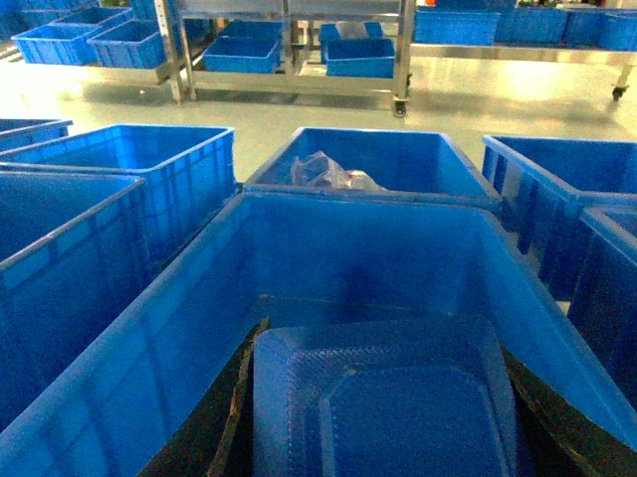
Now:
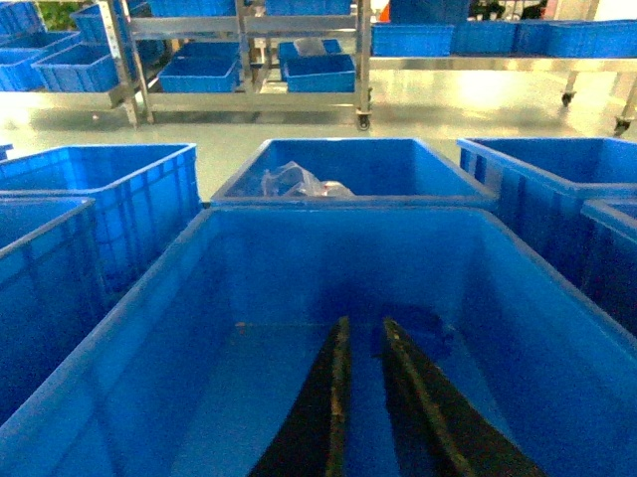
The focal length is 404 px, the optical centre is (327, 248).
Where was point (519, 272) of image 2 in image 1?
[504, 270]
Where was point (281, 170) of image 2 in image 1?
[309, 158]
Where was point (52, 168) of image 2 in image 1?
[106, 144]
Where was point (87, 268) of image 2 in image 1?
[136, 238]
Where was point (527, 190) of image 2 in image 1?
[538, 193]
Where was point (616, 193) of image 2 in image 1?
[614, 202]
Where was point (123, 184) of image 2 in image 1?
[169, 165]
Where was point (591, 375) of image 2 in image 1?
[543, 358]
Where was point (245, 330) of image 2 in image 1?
[268, 300]
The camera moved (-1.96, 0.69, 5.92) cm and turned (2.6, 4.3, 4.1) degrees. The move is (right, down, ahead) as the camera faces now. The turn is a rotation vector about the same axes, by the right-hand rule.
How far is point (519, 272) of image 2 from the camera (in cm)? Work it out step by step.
In image 1: (504, 270)
Lens distortion: small
Corrected for the turn = (504, 270) rotated by (-2.6, -4.3, -4.1) degrees = (471, 276)
Disparity in x = 471 - 519 = -48 px
Pixels from centre = 471 - 327 = 144 px
Depth = (focal length * move right - pixels from centre * move ahead) / disparity = (404 * (-1.96) - 144 * 5.92) / (-48) = (-791.84 - 852.48) / (-48) = -1644.32 / (-48) = 34.3 cm
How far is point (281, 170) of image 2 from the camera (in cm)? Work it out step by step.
In image 1: (309, 158)
Lens distortion: small
Corrected for the turn = (309, 158) rotated by (-2.6, -4.3, -4.1) degrees = (273, 179)
Disparity in y = 179 - 170 = 9 px, too small to triangulate
Depth ~ 73.4 cm
